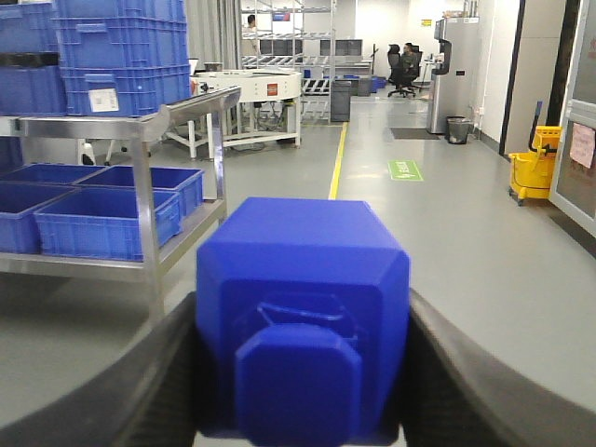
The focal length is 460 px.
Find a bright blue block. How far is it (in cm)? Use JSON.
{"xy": [304, 266], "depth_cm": 9.3}
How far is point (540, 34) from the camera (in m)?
4.477
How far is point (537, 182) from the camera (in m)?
3.273
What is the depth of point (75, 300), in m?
2.101
